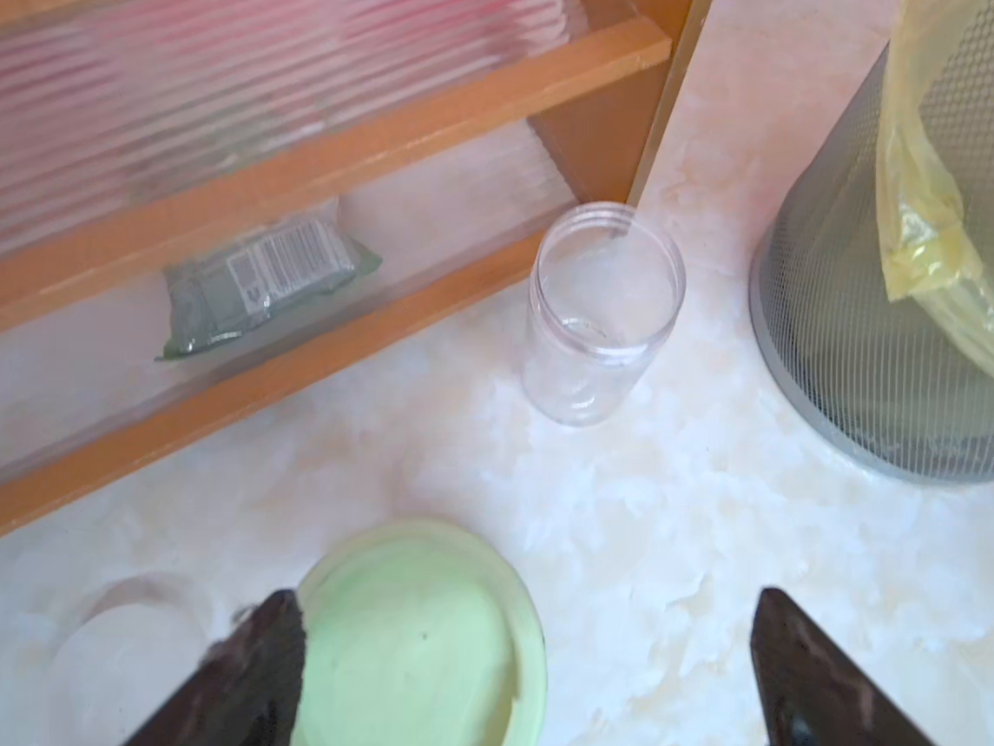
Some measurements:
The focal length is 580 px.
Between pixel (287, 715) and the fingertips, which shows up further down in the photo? In the photo, pixel (287, 715) appears further down.
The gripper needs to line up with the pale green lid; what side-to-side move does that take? 3.0 centimeters to the left to line up with the pale green lid.
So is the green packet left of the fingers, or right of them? Hmm, left.
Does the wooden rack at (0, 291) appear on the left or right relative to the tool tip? Left, judging by the image.
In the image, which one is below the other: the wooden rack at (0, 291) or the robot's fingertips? The robot's fingertips appear below the wooden rack at (0, 291) in the image.
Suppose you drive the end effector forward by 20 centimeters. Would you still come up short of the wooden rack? No
